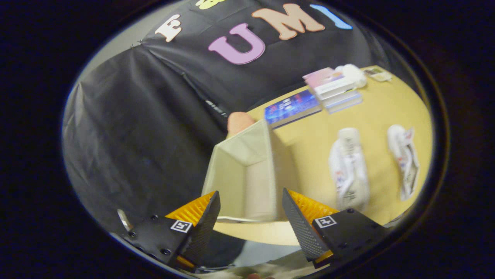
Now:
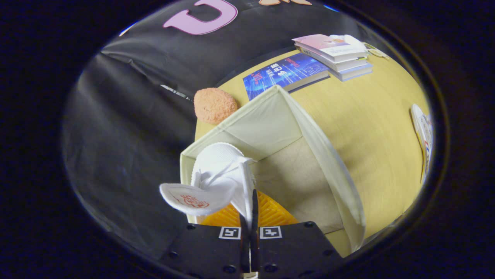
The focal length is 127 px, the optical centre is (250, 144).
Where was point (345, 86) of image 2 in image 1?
[328, 120]
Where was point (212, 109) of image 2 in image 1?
[240, 127]
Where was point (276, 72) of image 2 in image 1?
[285, 106]
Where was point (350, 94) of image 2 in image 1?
[331, 123]
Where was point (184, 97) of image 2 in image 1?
[220, 112]
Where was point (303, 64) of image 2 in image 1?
[304, 100]
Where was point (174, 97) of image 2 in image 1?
[214, 112]
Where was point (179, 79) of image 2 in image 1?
[220, 98]
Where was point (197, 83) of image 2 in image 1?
[233, 104]
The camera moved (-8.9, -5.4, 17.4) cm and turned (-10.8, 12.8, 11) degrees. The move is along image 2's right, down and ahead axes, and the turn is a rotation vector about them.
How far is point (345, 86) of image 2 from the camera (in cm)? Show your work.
Same point in image 1: (328, 120)
Lens distortion: too large to triangulate
Depth: about 23.8 cm
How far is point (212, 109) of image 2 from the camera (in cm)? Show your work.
Same point in image 1: (240, 127)
Lens distortion: too large to triangulate
Depth: about 35.5 cm
